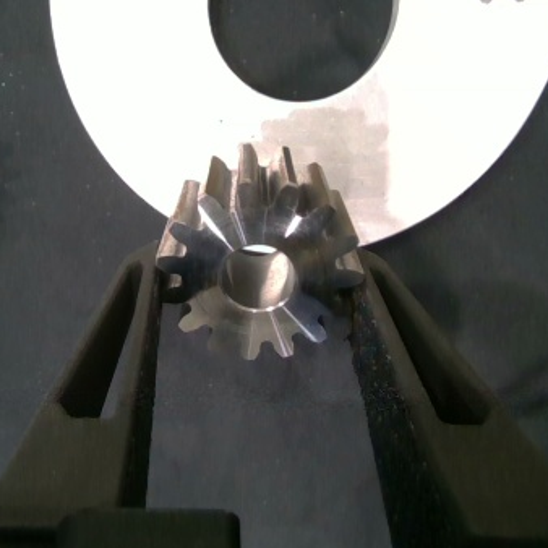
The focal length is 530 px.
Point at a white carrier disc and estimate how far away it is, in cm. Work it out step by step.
Pixel: (143, 85)
Opposite edges: (78, 115), (529, 115)
Span in pixels = 529 − 78 = 451 px
Actual span ≈ 12.8 cm
Depth = focal length × actual span ÷ span in pixels = 530 × 12.8 ÷ 451 = 15.0 cm
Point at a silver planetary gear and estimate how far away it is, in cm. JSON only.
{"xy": [255, 271], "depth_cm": 11.4}
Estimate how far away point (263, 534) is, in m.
0.197
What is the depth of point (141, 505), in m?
0.081
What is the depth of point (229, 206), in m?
0.110
